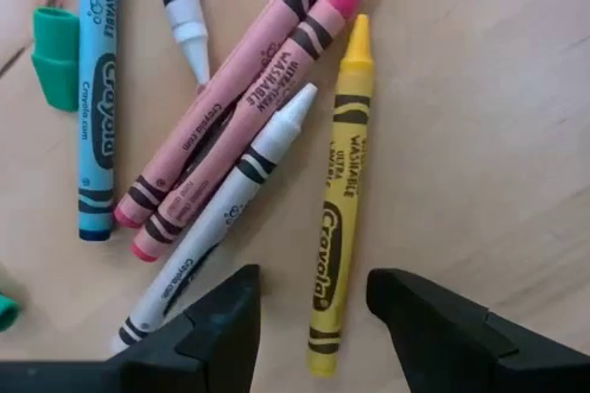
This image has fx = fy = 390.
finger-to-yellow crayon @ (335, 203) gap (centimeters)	3.0
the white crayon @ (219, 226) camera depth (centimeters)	9.3
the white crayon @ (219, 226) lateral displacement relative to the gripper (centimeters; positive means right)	-2.8
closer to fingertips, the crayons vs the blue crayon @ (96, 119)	crayons
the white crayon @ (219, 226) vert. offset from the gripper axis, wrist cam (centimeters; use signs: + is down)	-2.2
